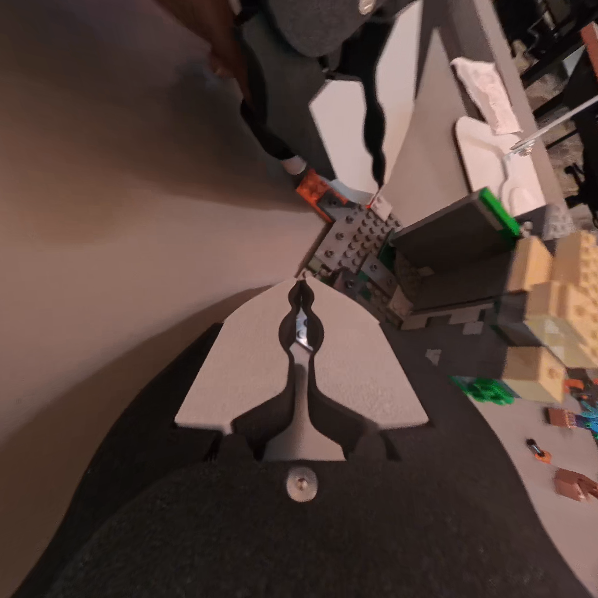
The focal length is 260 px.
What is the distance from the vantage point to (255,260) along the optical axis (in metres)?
0.151

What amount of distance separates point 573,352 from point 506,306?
0.087 feet

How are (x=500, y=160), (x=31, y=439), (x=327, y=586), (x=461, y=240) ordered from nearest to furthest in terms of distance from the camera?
1. (x=327, y=586)
2. (x=31, y=439)
3. (x=461, y=240)
4. (x=500, y=160)

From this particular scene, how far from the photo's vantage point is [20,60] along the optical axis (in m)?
0.118

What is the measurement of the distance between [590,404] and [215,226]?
36.5 centimetres

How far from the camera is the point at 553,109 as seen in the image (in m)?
1.326

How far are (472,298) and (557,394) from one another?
0.060 m

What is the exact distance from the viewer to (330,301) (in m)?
0.107

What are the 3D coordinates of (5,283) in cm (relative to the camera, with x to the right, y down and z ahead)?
(-11.2, -0.6, 10.3)

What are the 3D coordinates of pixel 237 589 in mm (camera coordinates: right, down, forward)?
(-9, 42, 39)

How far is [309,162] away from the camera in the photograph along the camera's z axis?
4.72 inches

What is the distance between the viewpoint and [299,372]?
150mm

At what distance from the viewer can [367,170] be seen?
14.6 cm

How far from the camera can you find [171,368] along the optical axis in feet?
0.257

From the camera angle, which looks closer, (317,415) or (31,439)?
(317,415)

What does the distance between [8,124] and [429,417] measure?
19.0cm

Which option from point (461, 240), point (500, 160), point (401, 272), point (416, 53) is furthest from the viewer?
point (500, 160)

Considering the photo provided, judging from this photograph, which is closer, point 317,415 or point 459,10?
point 317,415

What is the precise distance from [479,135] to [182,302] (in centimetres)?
35.9

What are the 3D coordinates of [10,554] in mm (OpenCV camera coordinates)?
(-97, 86, 90)

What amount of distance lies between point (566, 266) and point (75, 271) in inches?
8.45

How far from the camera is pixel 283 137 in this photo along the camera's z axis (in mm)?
106
